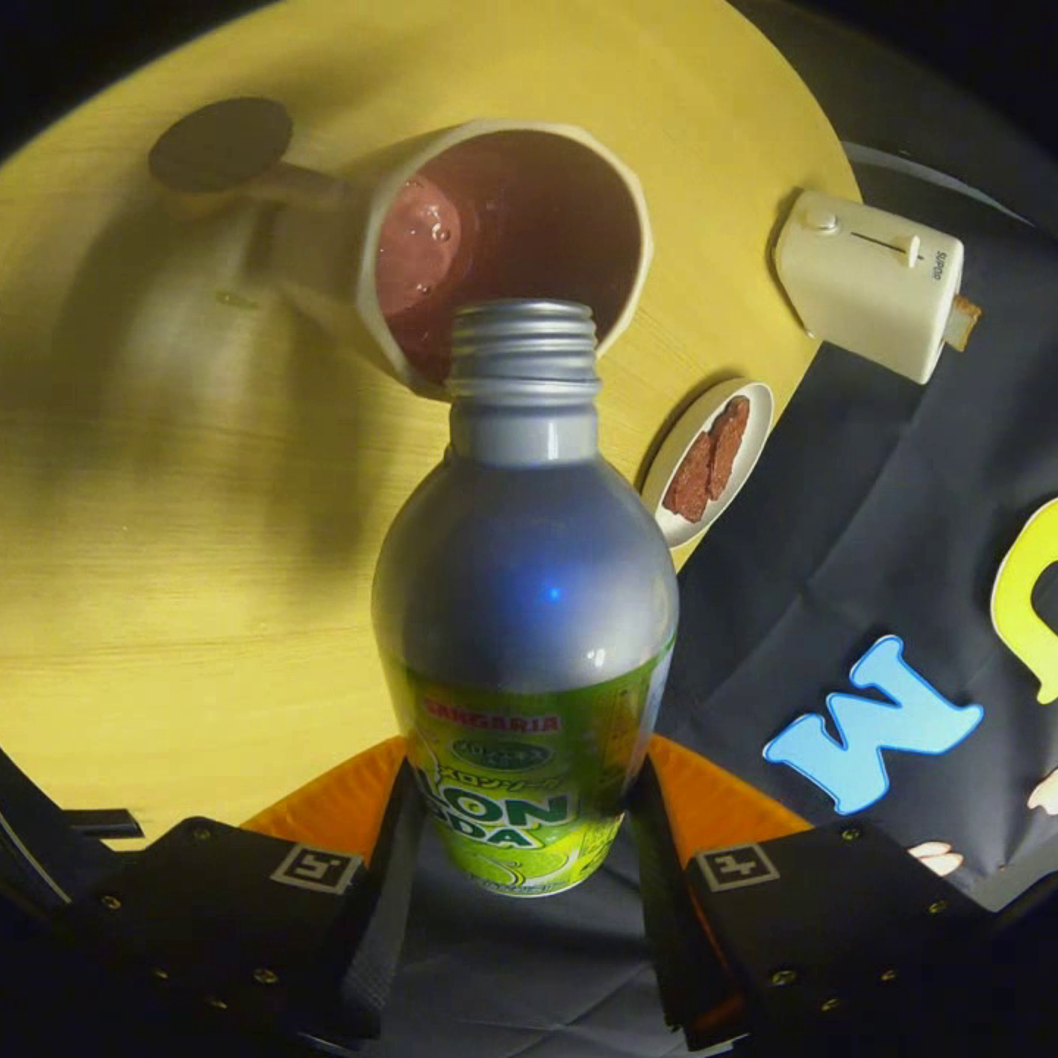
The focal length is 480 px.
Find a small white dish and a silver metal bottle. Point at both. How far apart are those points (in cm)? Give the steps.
Small white dish: pixel (681, 531), depth ≈ 51.6 cm
Silver metal bottle: pixel (525, 589), depth ≈ 7.5 cm
Offset in the image plane ≈ 16.7 cm
Depth offset = 51.6 − 7.5 = 44.1 cm
Distance = √(offset in the image plane² + depth offset²) = √(16.7² + 44.1²) = 47.2 cm
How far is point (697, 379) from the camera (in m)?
0.392
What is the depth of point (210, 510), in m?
0.188
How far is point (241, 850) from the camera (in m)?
0.063
